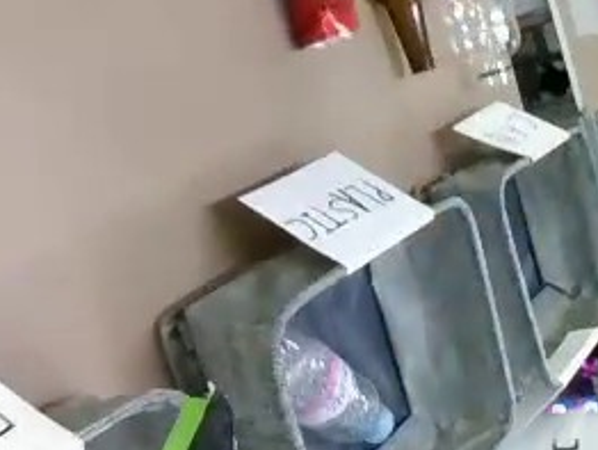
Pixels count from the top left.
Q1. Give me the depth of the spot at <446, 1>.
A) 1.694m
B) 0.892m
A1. B

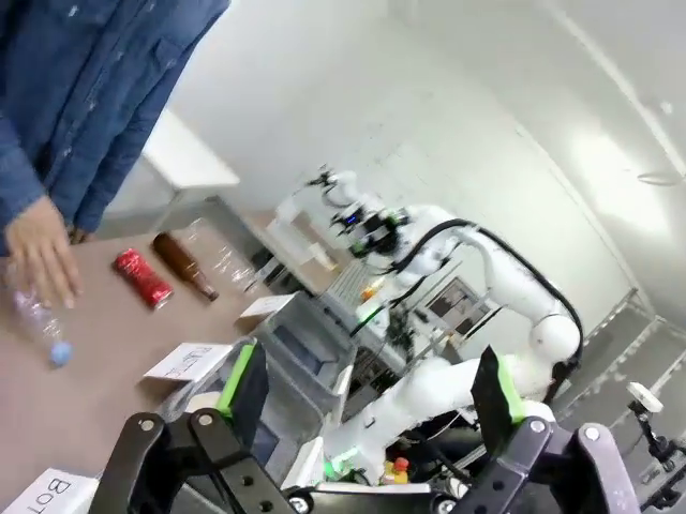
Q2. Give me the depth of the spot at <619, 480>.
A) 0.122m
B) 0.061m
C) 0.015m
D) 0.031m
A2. B

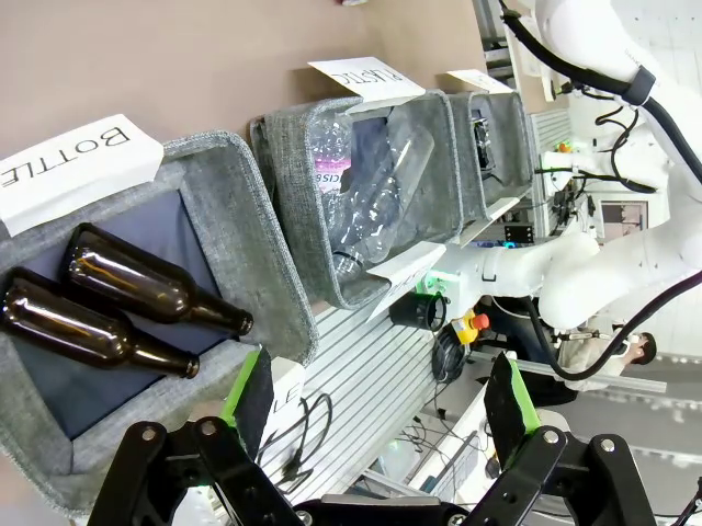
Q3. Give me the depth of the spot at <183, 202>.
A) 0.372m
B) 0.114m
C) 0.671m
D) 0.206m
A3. A

